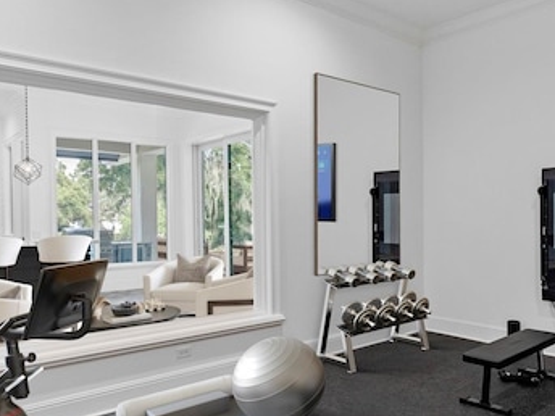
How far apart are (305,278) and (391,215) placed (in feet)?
4.05

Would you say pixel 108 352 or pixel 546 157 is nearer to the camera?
pixel 108 352

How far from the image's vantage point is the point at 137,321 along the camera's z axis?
13.6 feet

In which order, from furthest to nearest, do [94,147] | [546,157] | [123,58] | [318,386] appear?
[94,147]
[546,157]
[123,58]
[318,386]

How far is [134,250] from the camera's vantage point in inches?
353

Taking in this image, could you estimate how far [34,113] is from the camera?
8.09m

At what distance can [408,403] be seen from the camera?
327 cm

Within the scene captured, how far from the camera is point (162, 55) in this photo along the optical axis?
11.8ft

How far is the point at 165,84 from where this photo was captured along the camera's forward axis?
3578 mm

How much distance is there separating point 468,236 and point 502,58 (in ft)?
5.52

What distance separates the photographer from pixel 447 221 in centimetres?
509

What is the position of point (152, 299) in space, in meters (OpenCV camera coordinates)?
(-1.39, 1.04, 5.93)

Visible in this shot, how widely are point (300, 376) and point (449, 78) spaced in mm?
3578

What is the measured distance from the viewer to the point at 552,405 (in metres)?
3.13

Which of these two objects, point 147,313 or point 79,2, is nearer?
point 79,2

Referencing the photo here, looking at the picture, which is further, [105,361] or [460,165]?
[460,165]

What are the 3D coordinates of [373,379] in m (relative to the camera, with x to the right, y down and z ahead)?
(0.73, 1.29, 3.77)

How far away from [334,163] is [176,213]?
199 inches

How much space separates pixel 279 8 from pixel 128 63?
142cm

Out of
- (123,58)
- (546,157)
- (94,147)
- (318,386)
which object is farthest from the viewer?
(94,147)

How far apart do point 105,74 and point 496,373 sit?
11.4 ft

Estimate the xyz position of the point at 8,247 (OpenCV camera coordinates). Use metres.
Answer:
(-2.99, 0.46, 6.09)

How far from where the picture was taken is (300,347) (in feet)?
9.78
